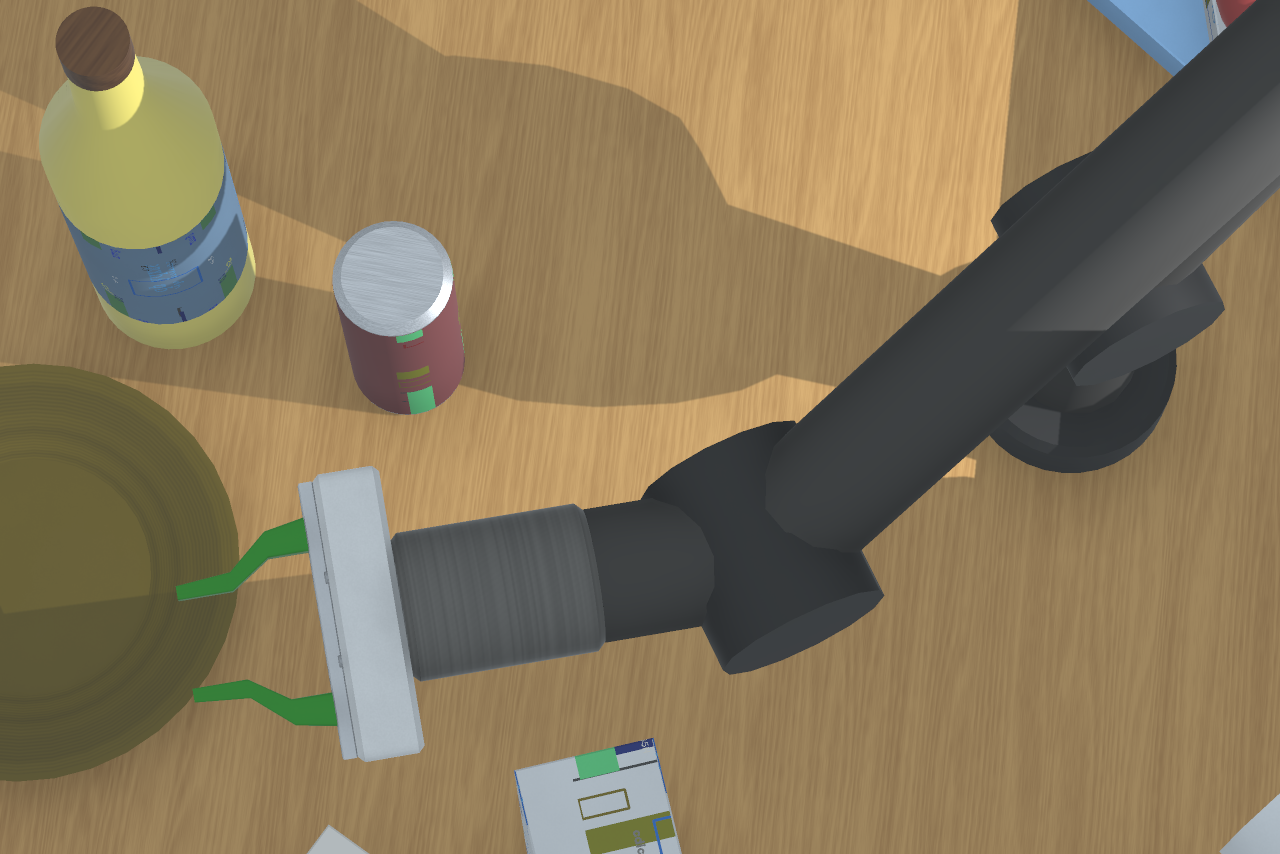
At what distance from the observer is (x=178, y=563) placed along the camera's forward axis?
1.86 m

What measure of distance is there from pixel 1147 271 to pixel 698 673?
38.9cm

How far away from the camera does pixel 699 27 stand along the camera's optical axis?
6.385 ft

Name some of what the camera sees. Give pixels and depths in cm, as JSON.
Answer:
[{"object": "can", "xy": [400, 316], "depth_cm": 176.6}]

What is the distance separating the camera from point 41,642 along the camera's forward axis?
6.101 feet

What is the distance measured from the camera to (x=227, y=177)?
1782 mm

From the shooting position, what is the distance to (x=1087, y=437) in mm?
1854

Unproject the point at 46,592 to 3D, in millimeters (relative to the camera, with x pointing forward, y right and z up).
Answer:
(1866, -274, -76)

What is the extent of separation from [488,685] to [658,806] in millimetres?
237

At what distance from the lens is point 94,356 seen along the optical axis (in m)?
1.90

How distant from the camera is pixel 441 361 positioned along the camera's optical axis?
1.83m

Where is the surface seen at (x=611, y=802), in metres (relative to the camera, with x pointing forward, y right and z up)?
(1.637, -0.012, -0.152)

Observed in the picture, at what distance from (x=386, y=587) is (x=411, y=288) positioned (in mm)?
195

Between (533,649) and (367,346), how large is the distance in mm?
227

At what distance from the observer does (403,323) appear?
69.51 inches
